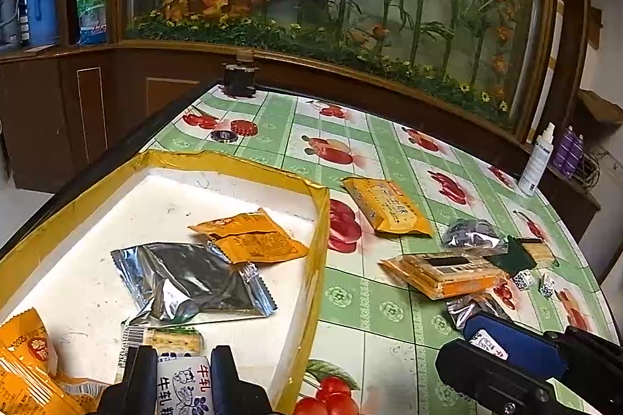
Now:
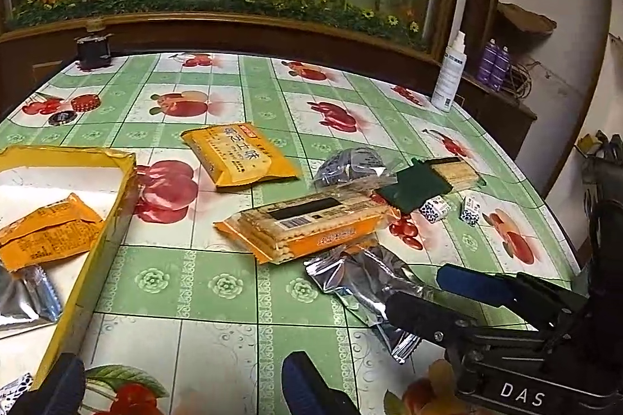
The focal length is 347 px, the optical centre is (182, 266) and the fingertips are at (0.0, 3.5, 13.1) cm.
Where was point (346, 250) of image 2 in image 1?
[474, 298]
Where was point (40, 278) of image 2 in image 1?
[252, 274]
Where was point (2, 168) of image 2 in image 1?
[190, 168]
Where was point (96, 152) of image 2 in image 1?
[295, 177]
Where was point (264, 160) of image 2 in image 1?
[412, 217]
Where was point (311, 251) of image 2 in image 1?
[453, 294]
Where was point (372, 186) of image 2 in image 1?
[486, 253]
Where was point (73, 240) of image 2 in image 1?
[276, 249]
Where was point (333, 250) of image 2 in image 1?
[465, 297]
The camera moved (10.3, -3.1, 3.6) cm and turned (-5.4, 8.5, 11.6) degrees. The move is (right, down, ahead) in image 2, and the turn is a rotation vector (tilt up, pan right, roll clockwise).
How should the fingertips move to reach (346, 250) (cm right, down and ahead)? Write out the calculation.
Match in image 1: (474, 298)
Lens distortion: too large to triangulate
Depth ≈ 21.5 cm
Right of the camera ≈ 11.0 cm
Down from the camera ≈ -1.1 cm
Offset = (right, down, depth) - fingertips = (11.0, -1.1, 21.5) - (0.0, 3.5, 13.1) = (11.0, -4.6, 8.4) cm
Between the fingers? no
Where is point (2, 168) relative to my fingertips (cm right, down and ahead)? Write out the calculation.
Match in image 1: (190, 168)
Lens distortion: too large to triangulate
Depth ≈ 27.9 cm
Right of the camera ≈ -16.5 cm
Down from the camera ≈ -8.9 cm
Offset = (right, down, depth) - fingertips = (-16.5, -8.9, 27.9) - (0.0, 3.5, 13.1) = (-16.5, -12.4, 14.8) cm
Between the fingers? no
